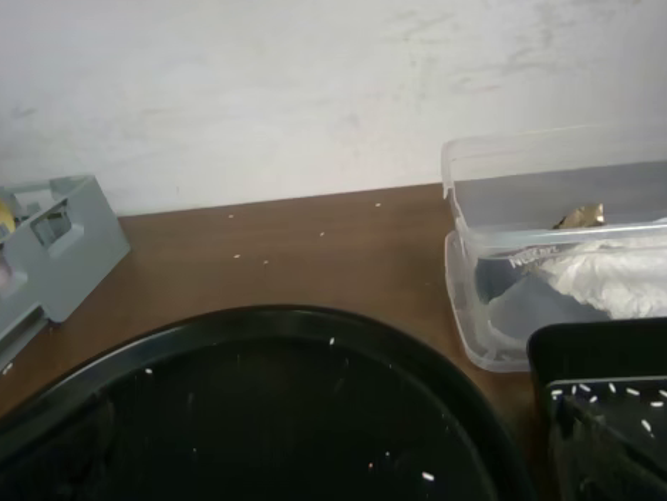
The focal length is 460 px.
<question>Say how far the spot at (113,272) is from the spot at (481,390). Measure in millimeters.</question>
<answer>437</answer>
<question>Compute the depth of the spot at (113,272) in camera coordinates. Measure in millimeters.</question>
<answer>545</answer>
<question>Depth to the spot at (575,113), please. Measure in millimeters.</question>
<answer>547</answer>
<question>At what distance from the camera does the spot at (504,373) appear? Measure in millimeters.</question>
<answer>315</answer>
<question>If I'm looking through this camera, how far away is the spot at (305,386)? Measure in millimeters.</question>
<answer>332</answer>
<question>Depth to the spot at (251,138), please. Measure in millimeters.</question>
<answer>611</answer>
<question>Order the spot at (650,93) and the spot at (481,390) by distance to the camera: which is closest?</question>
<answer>spot at (481,390)</answer>
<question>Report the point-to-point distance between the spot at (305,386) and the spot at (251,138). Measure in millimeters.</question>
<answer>382</answer>
